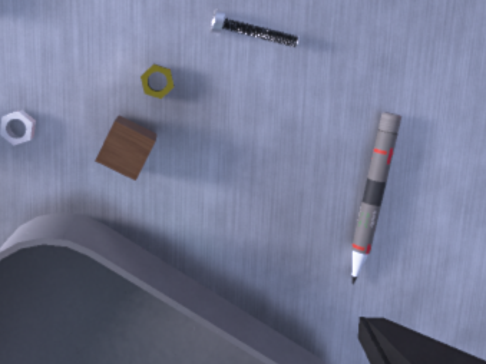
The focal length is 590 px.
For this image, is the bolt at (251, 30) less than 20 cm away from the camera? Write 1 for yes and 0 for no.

0

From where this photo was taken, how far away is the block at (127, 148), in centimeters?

36.0 cm.

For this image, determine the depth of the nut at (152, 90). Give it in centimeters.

The nut at (152, 90) sits about 37.1 cm away.

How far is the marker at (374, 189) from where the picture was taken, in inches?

15.8 in from the camera.

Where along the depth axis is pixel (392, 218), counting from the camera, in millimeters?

About 420 mm from the camera.

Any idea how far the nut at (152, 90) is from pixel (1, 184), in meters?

It's about 0.120 m.

